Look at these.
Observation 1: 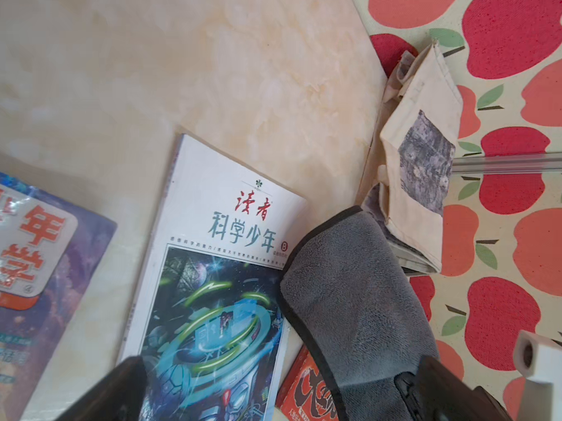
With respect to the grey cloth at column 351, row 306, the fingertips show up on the left side of the frame.
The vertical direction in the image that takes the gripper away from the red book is up.
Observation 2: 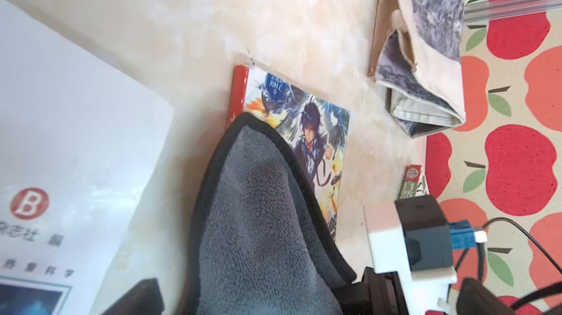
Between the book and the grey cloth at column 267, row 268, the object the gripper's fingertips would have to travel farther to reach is the book.
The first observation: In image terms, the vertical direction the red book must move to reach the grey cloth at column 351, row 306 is up.
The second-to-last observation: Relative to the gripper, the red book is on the right.
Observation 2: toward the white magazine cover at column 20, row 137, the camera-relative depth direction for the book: closer
